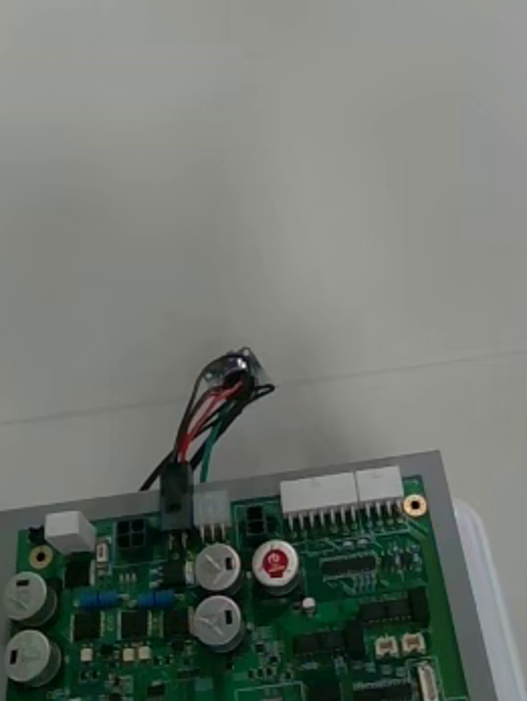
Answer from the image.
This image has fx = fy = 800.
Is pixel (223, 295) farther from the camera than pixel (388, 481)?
yes
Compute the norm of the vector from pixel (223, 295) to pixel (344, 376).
4.5 inches
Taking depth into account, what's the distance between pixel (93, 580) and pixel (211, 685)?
2.5 inches
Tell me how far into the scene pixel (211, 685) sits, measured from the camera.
12.0 inches
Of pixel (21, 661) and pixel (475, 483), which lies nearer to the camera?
pixel (21, 661)
